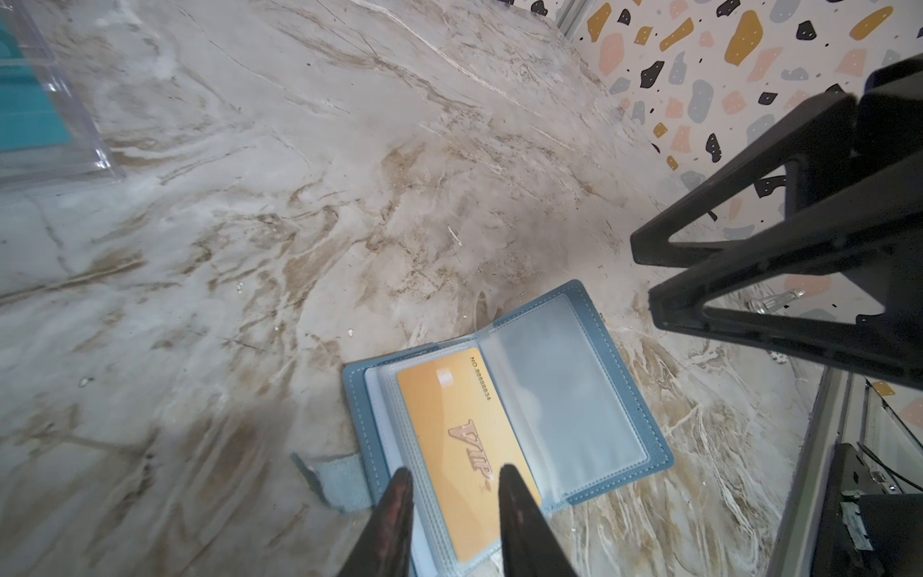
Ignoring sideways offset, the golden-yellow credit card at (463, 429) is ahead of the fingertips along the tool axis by 63 mm.
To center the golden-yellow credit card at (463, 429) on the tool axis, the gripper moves 6 mm right and 44 mm down.
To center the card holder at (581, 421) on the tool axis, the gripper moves 71 mm right and 46 mm down.
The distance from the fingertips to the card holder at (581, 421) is 110 mm.
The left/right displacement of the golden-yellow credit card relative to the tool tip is 6 mm right.
